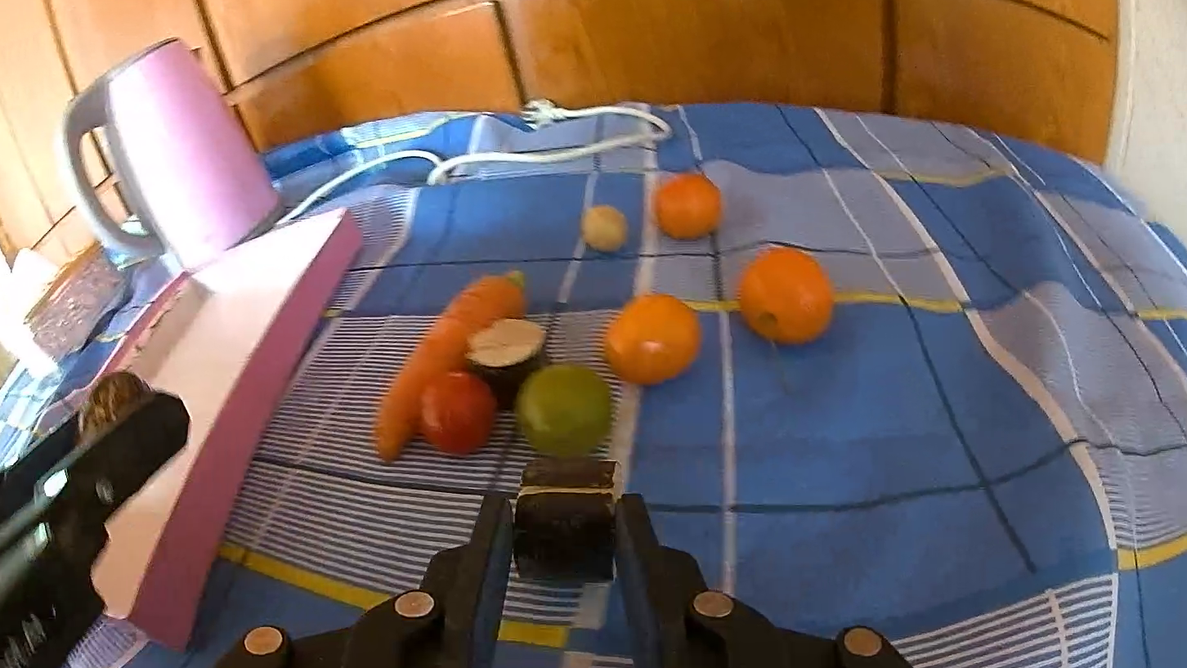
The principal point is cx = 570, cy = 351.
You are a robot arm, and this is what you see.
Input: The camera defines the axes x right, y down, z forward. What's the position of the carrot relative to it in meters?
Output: [-0.032, -0.033, 0.219]
